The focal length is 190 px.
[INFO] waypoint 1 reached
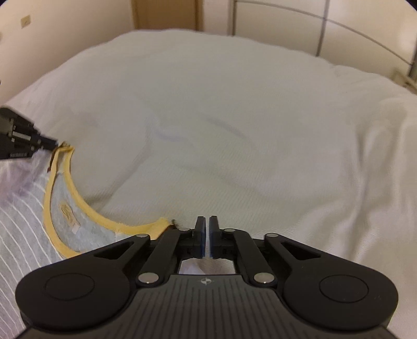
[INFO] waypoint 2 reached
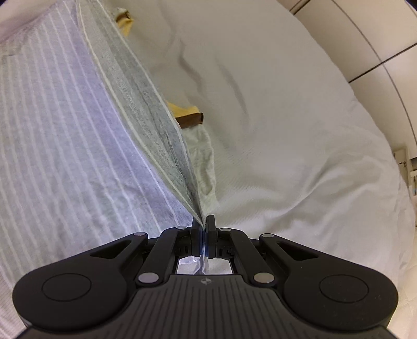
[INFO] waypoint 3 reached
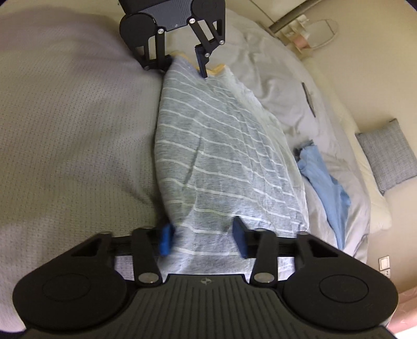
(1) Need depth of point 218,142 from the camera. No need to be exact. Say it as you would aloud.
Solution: nineteen centimetres
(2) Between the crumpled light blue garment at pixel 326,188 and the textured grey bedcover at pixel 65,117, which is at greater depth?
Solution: the crumpled light blue garment
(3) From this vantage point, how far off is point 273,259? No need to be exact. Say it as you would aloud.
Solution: seven centimetres
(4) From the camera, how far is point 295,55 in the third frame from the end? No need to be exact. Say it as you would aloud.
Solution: forty-eight centimetres
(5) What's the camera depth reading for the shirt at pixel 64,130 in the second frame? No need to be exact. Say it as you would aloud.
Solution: nineteen centimetres
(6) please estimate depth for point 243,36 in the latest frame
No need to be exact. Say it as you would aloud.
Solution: sixty-three centimetres
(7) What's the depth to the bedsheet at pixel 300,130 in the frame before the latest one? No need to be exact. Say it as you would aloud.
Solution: thirty-four centimetres
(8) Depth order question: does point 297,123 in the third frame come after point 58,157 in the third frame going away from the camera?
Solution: yes
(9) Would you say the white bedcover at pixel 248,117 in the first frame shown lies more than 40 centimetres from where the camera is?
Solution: no
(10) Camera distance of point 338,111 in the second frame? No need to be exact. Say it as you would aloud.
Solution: forty-seven centimetres
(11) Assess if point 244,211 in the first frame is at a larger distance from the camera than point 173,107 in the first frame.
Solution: no
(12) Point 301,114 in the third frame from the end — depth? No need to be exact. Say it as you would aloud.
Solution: twenty-six centimetres
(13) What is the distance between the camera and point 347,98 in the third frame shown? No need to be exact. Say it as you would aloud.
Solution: one hundred eleven centimetres
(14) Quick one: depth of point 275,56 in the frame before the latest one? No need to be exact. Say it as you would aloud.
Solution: forty centimetres
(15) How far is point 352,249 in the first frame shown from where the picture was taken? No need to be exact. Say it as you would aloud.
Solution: thirteen centimetres
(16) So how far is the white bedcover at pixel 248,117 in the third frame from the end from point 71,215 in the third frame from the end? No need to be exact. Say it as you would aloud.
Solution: twenty-five centimetres
